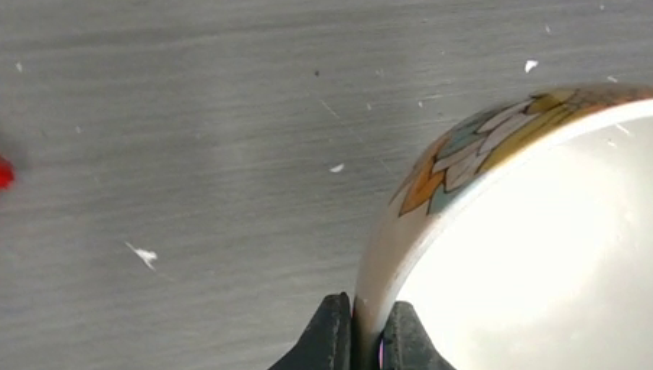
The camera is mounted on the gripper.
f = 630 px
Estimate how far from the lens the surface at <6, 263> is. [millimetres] I'd say 372 mm.
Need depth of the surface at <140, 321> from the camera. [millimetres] Estimated at 385 mm.
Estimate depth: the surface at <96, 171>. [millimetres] Estimated at 379 mm.
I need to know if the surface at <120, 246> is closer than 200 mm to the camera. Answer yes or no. No
